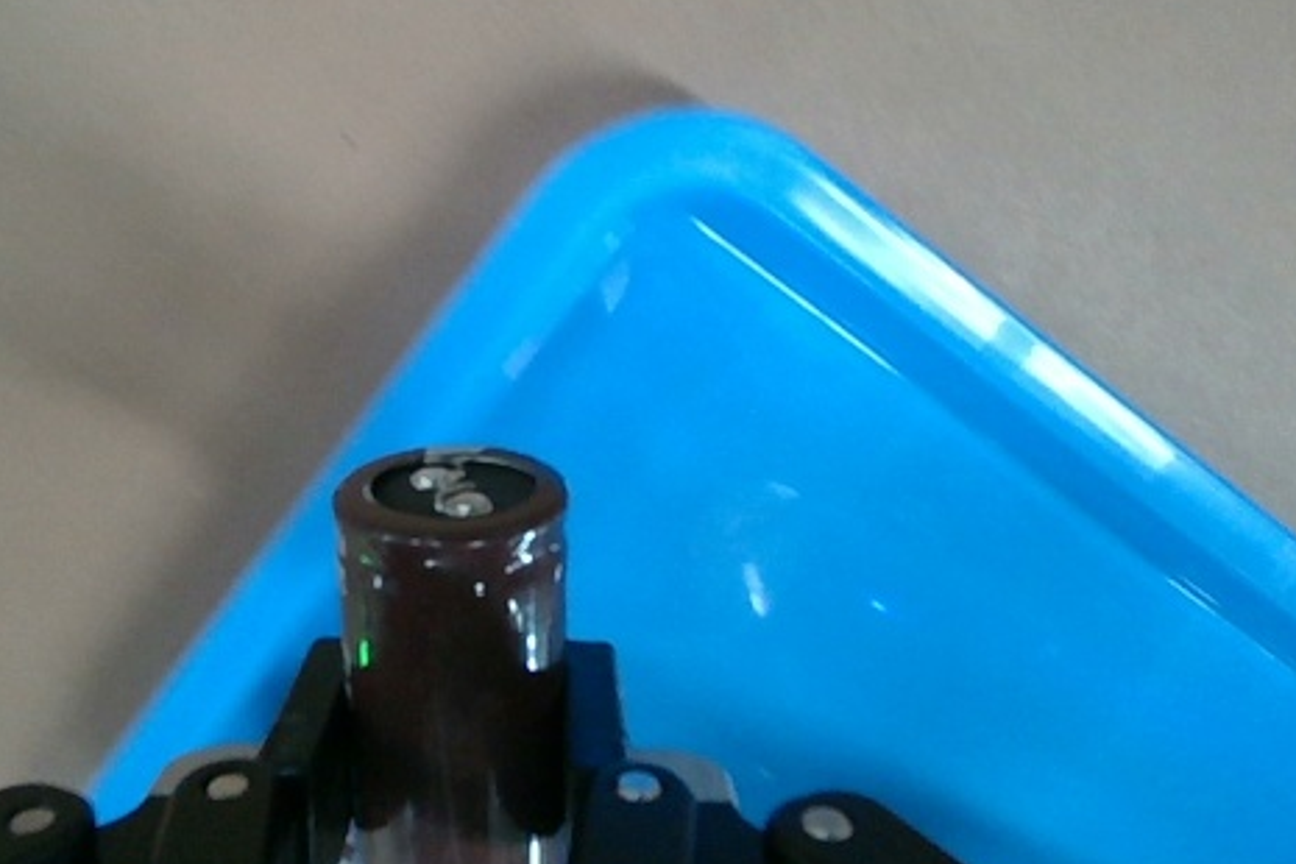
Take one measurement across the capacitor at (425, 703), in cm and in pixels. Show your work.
True size ≈ 2.9 cm
Opposite edges: (349, 705), (566, 702)
Size in the image = √((566 − 349)² + (705 − 702)²) = 217 px
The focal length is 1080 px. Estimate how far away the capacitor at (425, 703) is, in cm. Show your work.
Distance = focal length × true size ÷ size in the image = 1080 × 2.9 ÷ 217 = 14.4 cm
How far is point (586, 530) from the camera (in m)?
0.25
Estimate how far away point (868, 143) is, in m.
0.23
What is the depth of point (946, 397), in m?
0.24
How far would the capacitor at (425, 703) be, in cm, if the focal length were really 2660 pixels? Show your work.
Distance = focal length × true size ÷ size in the image = 2660 × 2.9 ÷ 217 = 35.5 cm
